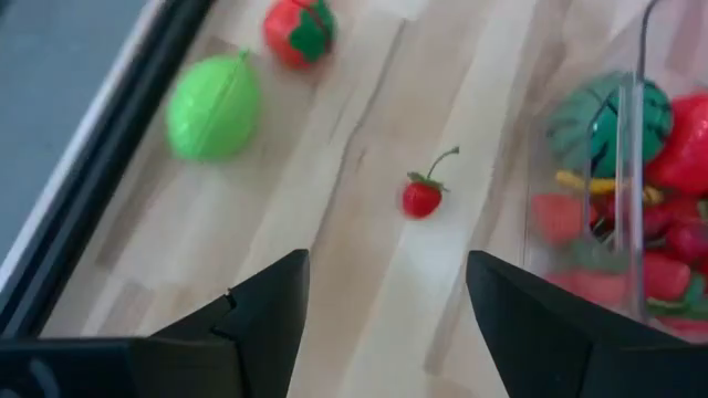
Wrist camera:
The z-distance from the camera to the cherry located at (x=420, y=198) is 224 millimetres.
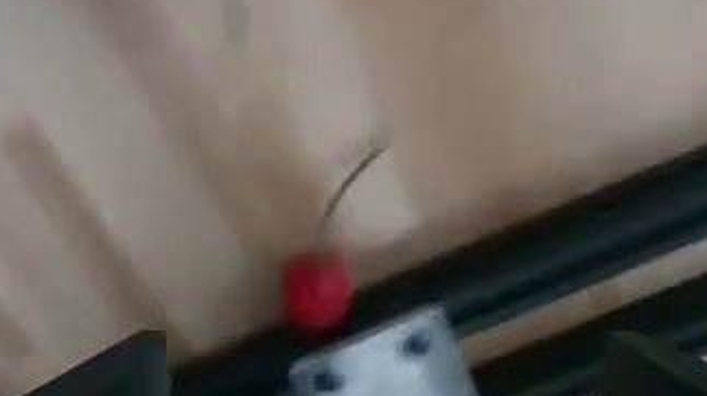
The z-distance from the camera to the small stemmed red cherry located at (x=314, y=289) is 217 millimetres.
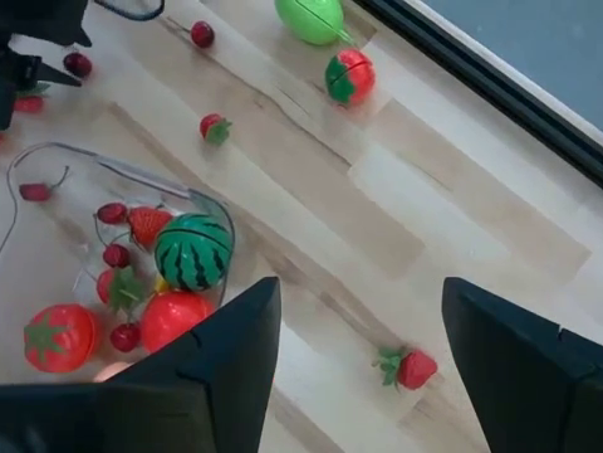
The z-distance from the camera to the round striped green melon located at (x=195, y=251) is 313 millimetres.
